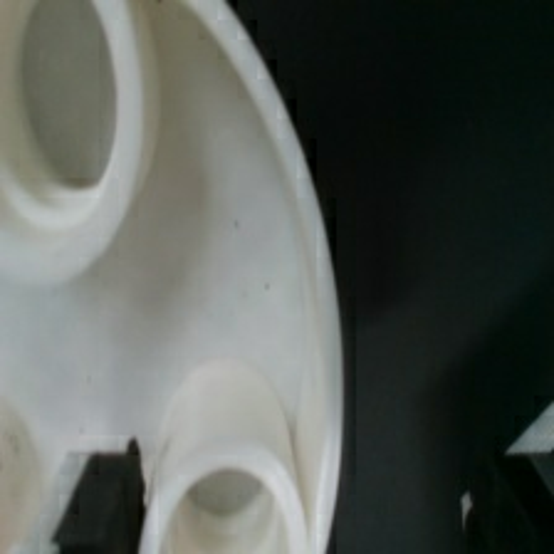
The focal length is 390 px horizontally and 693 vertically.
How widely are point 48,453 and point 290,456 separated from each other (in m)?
0.053

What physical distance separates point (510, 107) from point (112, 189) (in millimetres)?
99

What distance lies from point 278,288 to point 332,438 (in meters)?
0.023

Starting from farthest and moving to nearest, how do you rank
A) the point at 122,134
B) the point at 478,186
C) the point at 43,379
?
the point at 478,186, the point at 43,379, the point at 122,134

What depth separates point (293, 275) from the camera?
88 mm

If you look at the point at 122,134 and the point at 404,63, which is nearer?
the point at 122,134

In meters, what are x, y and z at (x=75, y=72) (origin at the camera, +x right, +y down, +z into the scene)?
(-0.039, -0.021, 0.075)

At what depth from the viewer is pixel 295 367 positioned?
0.298 feet

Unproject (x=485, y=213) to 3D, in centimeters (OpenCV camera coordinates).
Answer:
(5.6, -0.9, 10.8)

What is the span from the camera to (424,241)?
0.106m

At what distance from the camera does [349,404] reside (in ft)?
0.361

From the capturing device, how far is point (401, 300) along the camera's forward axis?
108 millimetres

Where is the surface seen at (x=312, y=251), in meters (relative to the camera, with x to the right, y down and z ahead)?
(0.006, -0.002, 0.072)

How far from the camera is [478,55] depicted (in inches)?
3.95

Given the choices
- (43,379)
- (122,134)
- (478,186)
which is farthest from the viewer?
(478,186)

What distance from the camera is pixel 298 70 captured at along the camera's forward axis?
93 millimetres

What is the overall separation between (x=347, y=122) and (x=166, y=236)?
0.046 m

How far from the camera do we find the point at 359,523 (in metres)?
0.117

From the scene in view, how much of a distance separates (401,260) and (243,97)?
0.051m

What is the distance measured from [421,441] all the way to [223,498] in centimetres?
5.9

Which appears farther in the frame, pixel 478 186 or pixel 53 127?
pixel 478 186

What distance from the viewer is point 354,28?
9.4 centimetres

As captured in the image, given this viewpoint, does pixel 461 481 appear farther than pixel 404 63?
Yes
